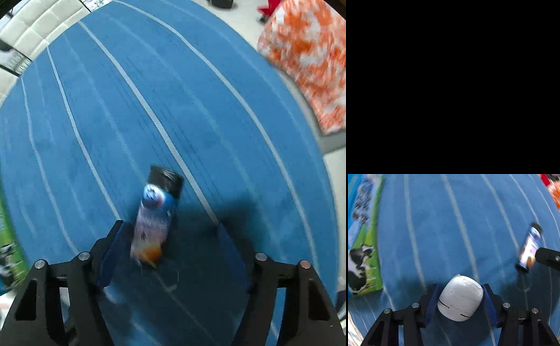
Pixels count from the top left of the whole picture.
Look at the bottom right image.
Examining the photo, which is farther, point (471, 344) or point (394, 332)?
point (471, 344)

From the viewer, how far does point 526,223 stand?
132 mm

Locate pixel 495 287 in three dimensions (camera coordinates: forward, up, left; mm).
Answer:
(130, -40, -59)

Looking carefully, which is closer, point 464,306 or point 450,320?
point 464,306

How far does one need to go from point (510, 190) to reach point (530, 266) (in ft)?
0.473

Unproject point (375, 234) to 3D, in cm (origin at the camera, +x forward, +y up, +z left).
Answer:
(13.5, 4.5, 14.1)

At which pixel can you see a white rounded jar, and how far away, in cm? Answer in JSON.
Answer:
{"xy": [459, 298], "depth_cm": 10.4}

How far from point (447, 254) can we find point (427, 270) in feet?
0.113

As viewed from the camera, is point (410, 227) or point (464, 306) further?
point (410, 227)

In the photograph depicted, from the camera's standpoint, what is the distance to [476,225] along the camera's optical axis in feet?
0.438

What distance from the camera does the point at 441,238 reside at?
13.4 centimetres

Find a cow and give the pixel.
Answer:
(363,252)

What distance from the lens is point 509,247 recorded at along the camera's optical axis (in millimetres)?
131

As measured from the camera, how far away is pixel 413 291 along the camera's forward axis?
13.2cm

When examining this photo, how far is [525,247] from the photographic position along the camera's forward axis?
0.124 m

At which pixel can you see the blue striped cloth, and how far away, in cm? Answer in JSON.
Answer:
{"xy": [459, 213], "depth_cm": 13.5}

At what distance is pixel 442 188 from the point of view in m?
0.137

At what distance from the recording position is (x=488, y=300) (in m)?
0.092

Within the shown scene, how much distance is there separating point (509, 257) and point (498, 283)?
0.041 m

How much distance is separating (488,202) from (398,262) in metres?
0.167
